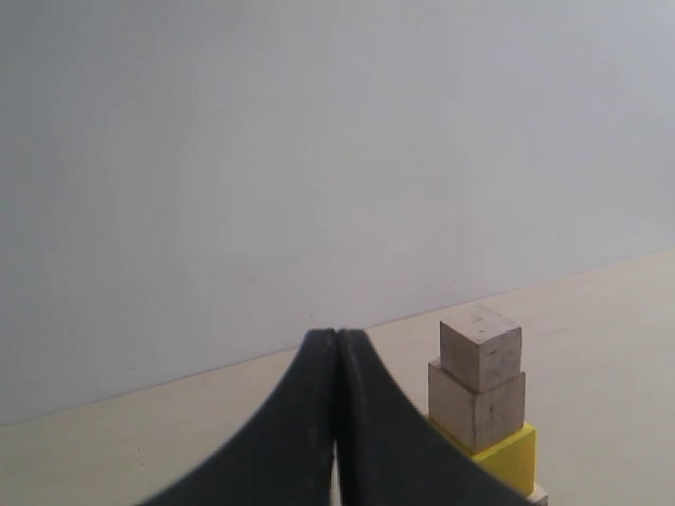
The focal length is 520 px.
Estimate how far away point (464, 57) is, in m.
0.749
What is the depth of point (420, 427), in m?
0.078
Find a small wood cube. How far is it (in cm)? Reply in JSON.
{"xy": [481, 342], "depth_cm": 33.8}
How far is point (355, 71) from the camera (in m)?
0.699
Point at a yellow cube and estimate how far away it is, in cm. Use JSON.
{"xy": [509, 459], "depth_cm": 37.5}
